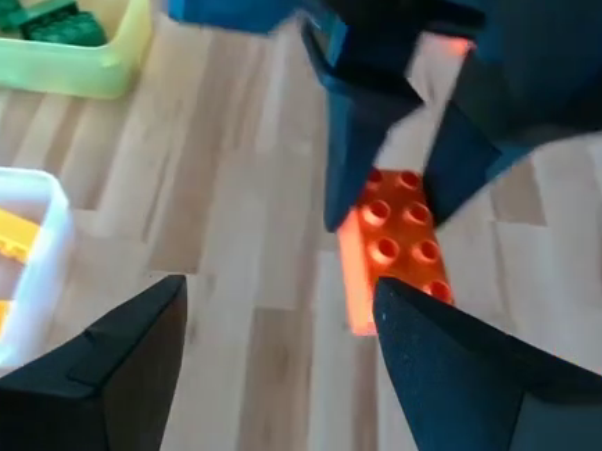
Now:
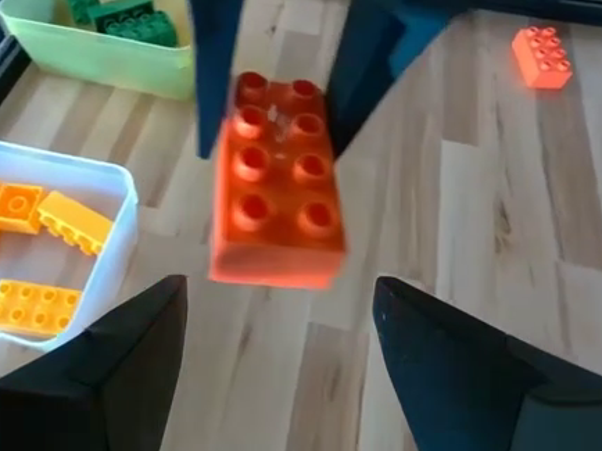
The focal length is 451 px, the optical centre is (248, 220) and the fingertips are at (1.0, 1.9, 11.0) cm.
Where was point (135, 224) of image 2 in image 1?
[68, 228]
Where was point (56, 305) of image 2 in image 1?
out of view
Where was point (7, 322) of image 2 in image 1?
out of view
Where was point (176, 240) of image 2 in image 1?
[115, 241]
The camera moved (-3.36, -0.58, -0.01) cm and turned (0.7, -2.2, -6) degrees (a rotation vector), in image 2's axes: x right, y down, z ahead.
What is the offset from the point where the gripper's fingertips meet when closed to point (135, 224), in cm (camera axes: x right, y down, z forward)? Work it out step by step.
Same point in image 1: (68, 228)
Lens distortion: small
With the camera's turn undone = (68, 228) rotated by (-0.7, 2.2, 6) degrees = (88, 216)
Parallax in x = 88 - 135 = -47 px
Pixels from centre = 88 - 248 = -160 px
Depth = (focal length * move right - pixels from centre * move ahead) / parallax = (451 * (-3.36) - (-160) * (-0.01)) / (-47) = (-1515.36 - 1.6) / (-47) = -1516.96 / (-47) = 32.3 cm
Right of the camera = (x - centre x) * depth / focal length = (135 - 248) * 32.3 / 451 = -8.1 cm
Down from the camera = (y - centre y) * depth / focal length = (224 - 220) * 32.3 / 451 = 0.3 cm
Offset = (right, down, depth) - fingertips = (-8.1, 0.3, 32.3) - (1.0, 1.9, 11.0) = (-9.1, -1.6, 21.3) cm
Is that point where the fingertips would close? no
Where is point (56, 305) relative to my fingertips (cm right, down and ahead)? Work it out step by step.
Same point in image 1: out of view, so can't triangulate
Estimated depth ~ 30.2 cm
Right of the camera = (x - centre x) * depth / focal length = (56 - 248) * 30.2 / 451 = -12.9 cm
Down from the camera = (y - centre y) * depth / focal length = (305 - 220) * 30.2 / 451 = 5.7 cm
Offset = (right, down, depth) - fingertips = (-12.9, 5.7, 30.2) - (1.0, 1.9, 11.0) = (-13.9, 3.8, 19.2) cm
Is that point where the fingertips would close? no
